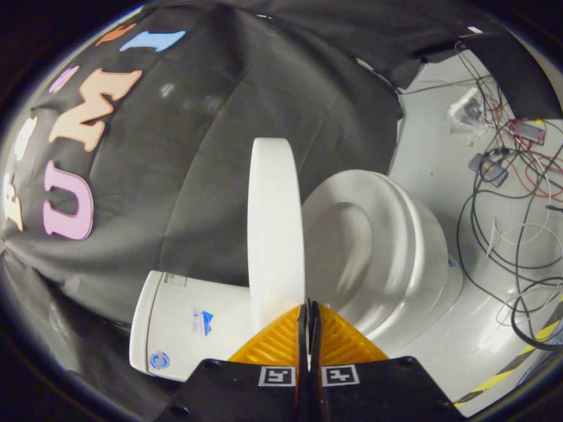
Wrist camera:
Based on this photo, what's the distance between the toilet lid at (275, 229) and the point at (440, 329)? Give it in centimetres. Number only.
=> 57.5
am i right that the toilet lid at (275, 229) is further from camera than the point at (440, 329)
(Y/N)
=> N
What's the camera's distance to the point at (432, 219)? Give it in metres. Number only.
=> 0.225
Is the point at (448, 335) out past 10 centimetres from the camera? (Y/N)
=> Y
